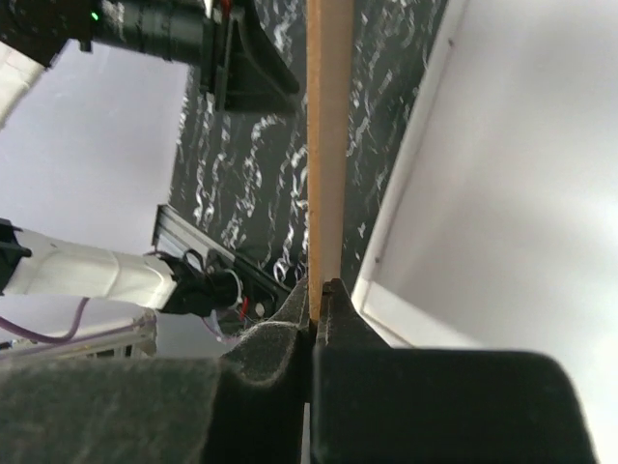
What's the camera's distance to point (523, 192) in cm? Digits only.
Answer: 37.1
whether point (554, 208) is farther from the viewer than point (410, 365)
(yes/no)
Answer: yes
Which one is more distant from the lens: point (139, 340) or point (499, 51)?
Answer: point (139, 340)
